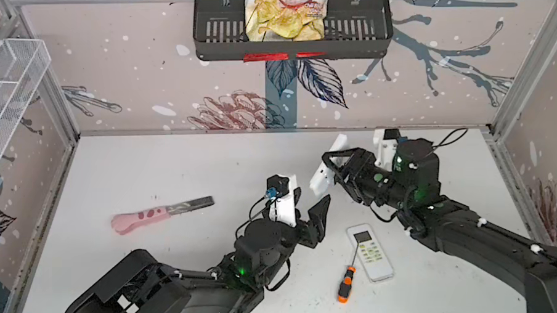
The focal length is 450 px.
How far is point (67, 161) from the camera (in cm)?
124.4
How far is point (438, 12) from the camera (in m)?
1.022
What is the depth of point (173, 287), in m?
0.511
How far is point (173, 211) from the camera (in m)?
1.049
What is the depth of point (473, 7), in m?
1.019
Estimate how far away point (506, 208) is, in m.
1.089
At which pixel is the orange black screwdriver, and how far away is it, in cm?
(344, 291), 91.5 cm
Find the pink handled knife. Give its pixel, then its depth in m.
(131, 220), 1.023 m
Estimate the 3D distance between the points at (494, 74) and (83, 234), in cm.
108.7
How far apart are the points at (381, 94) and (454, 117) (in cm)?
22.9
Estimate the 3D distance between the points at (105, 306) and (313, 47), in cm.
63.2
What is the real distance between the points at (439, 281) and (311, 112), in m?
0.546
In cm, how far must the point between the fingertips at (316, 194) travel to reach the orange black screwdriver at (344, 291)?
22.0
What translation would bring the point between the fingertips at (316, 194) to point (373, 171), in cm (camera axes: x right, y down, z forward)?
9.6, -4.4, -5.7
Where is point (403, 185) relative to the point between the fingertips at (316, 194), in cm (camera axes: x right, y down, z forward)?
12.7, -2.1, -12.6
